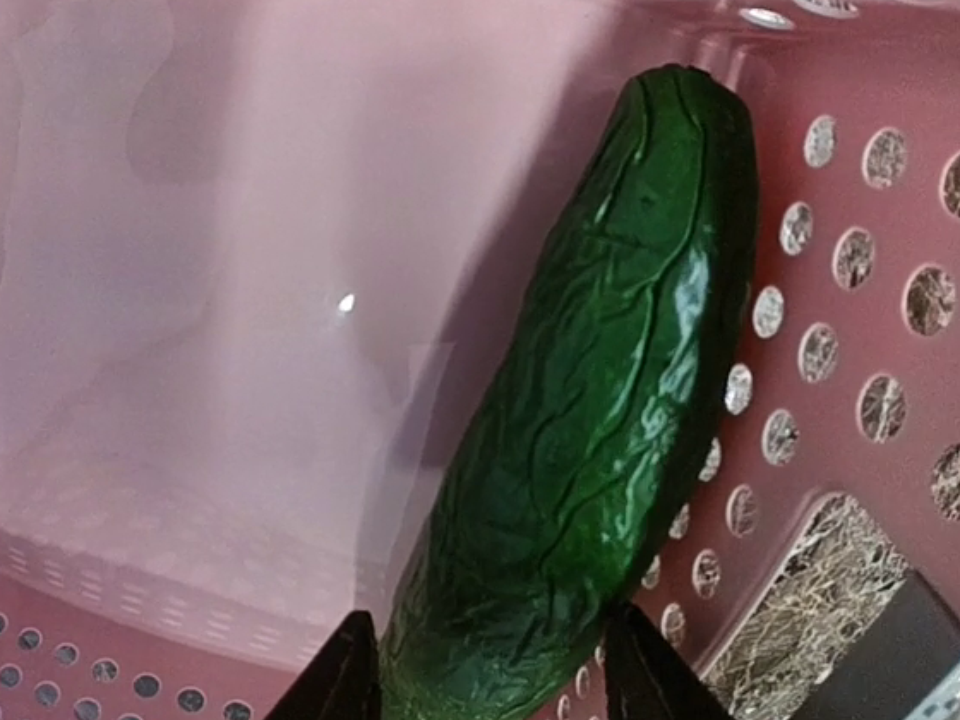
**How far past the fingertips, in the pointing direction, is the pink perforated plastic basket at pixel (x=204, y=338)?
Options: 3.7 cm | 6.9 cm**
3.7 cm

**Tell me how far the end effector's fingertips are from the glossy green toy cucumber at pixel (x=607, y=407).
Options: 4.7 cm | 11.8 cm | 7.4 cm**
4.7 cm

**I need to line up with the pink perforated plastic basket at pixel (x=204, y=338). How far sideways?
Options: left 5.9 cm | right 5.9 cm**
left 5.9 cm

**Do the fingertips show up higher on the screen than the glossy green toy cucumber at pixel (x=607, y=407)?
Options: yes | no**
no

